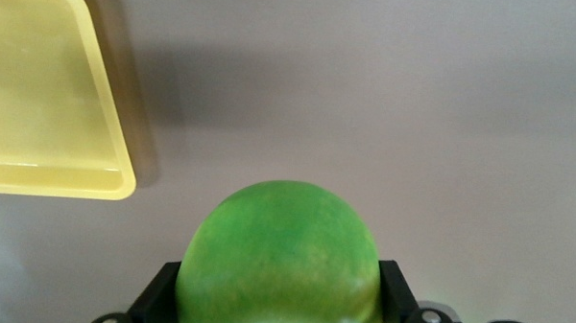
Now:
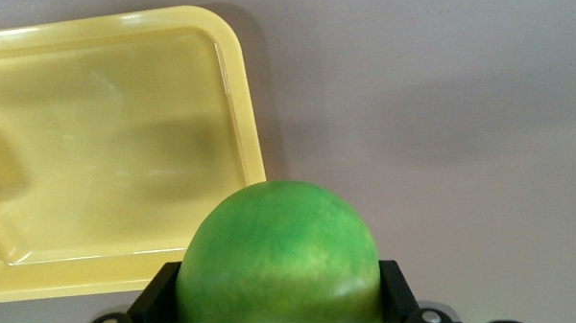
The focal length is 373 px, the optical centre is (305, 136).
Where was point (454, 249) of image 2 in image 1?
hidden
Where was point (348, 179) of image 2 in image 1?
[196, 131]
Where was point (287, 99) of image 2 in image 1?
[142, 58]
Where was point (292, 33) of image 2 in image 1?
[143, 4]
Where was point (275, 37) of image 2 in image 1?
[129, 6]
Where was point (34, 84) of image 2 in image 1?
out of view
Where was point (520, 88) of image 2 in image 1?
[335, 80]
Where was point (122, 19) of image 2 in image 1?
out of view
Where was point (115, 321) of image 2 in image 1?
on the gripper
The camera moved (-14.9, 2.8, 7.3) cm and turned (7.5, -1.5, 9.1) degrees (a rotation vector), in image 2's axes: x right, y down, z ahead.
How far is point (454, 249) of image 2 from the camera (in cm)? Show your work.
In image 1: hidden, so can't triangulate
Depth by eye ≈ 39.2 cm
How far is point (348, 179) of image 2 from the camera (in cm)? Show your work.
In image 1: (196, 131)
Lens distortion: small
Corrected for the turn = (196, 131) rotated by (-7.5, 1.5, -9.1) degrees = (210, 196)
Parallax in x = 210 - 348 = -138 px
Pixels from centre = 210 - 305 = -95 px
Depth = (focal length * move right - pixels from centre * move ahead) / parallax = (373 * (-14.9) - (-95) * 7.3) / (-138) = (-5557.7 - (-693.5)) / (-138) = -4864.2 / (-138) = 35.2 cm
